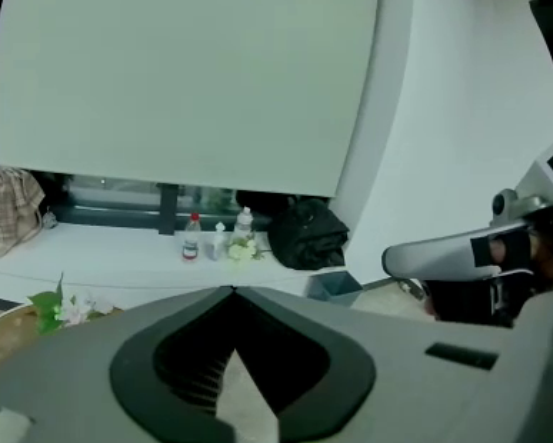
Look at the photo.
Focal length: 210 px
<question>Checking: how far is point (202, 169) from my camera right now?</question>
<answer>It's roughly 84.4 cm from the lens.</answer>
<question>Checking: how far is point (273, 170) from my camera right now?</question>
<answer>It's roughly 100.4 cm from the lens.</answer>
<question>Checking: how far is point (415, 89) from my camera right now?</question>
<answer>It's roughly 91.7 cm from the lens.</answer>
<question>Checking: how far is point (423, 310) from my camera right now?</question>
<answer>It's roughly 163.0 cm from the lens.</answer>
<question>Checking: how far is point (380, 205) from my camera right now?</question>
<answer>It's roughly 118.3 cm from the lens.</answer>
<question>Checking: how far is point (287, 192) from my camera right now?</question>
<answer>It's roughly 109.9 cm from the lens.</answer>
